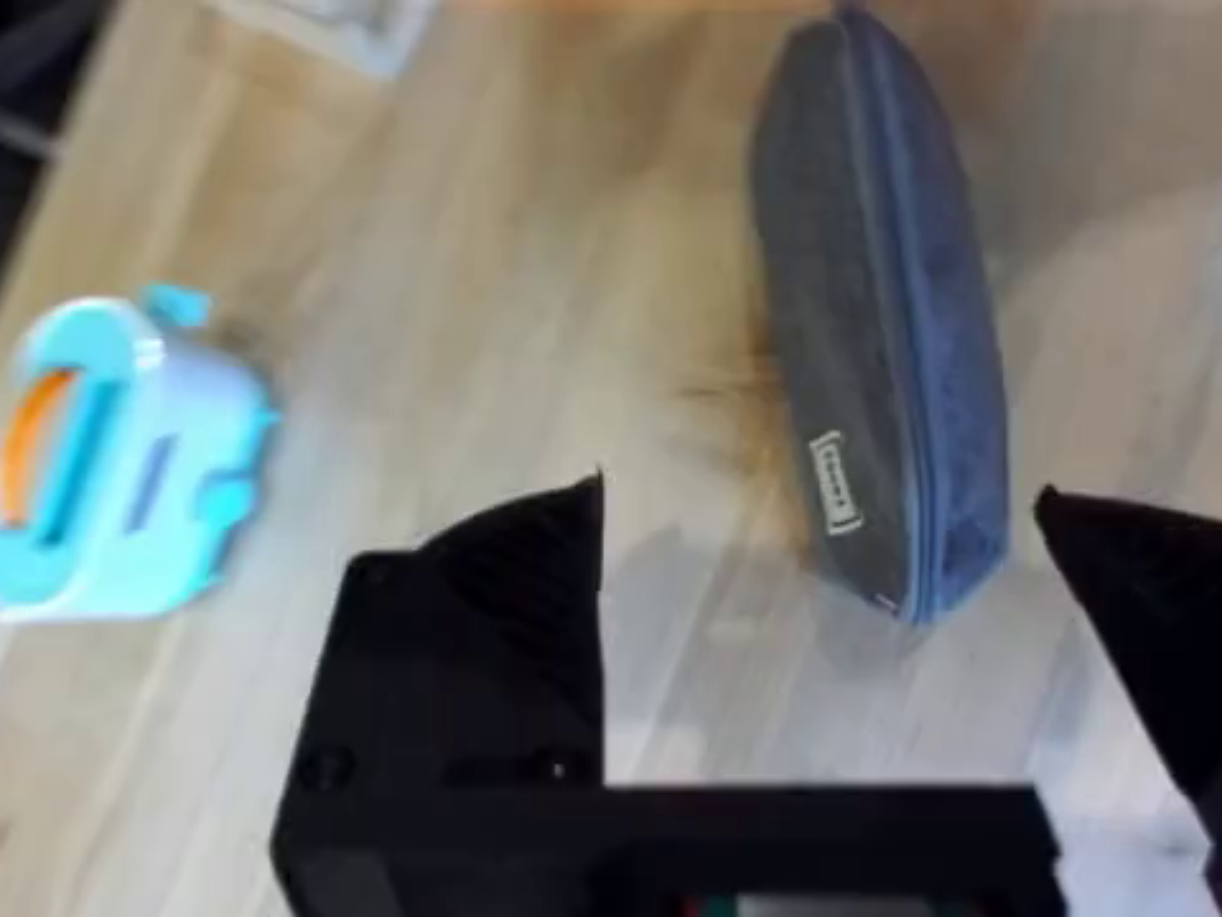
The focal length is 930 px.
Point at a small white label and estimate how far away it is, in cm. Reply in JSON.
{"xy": [846, 520], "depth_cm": 35.2}
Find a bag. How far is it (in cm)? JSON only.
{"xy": [879, 291], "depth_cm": 31.2}
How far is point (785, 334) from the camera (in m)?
0.37
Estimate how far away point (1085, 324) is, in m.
0.38
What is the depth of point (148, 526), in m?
0.39
